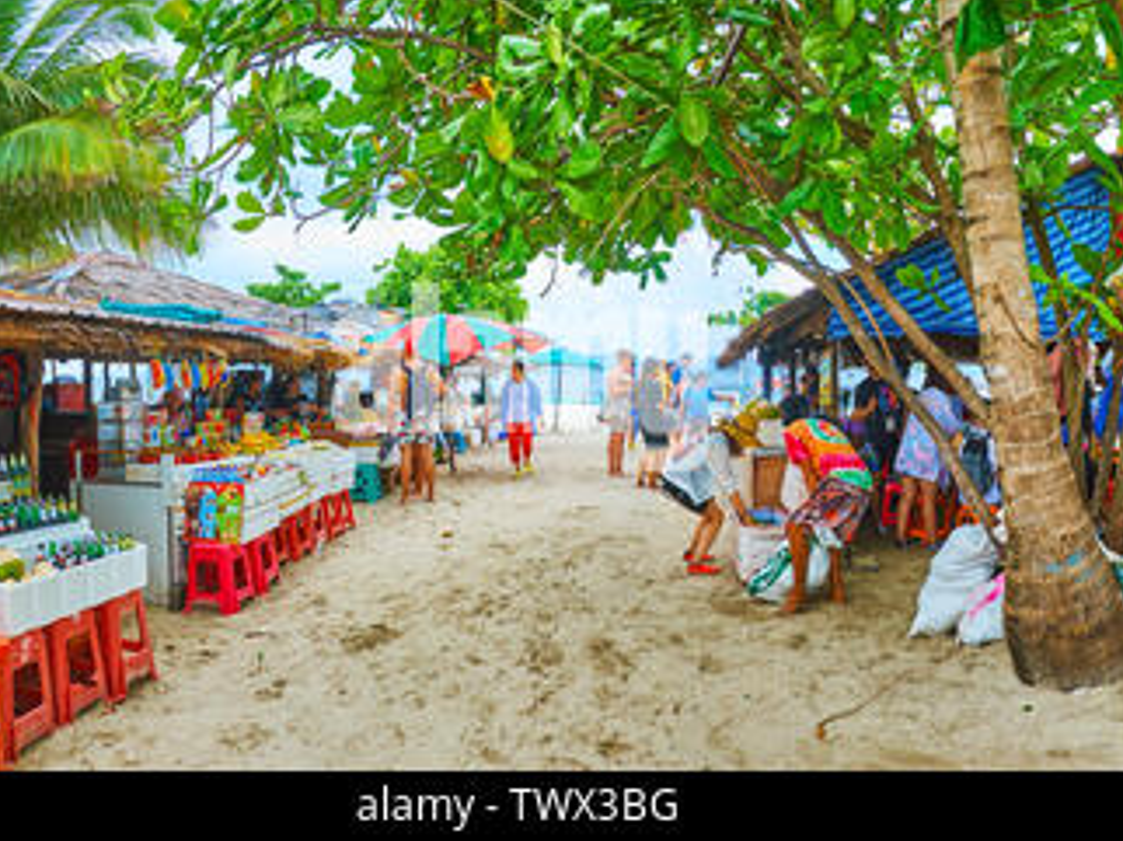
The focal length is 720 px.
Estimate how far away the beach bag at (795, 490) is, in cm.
529.7
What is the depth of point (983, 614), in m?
3.882
